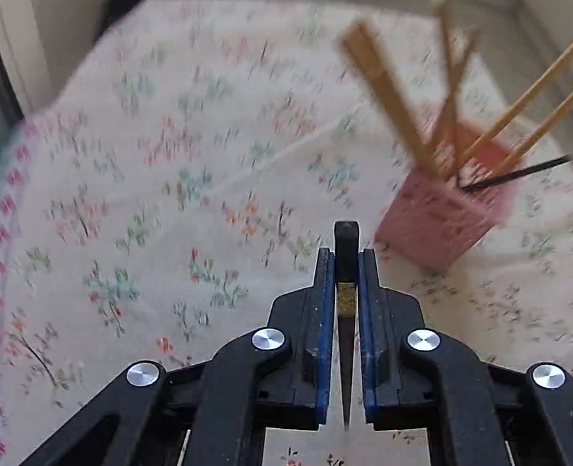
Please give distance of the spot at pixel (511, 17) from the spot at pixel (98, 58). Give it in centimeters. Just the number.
133.2

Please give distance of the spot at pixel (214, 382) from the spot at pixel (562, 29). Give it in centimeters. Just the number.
127.0

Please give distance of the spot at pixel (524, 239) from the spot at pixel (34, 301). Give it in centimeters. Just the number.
43.6

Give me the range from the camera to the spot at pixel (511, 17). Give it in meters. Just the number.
1.085

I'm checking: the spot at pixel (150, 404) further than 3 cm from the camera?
yes

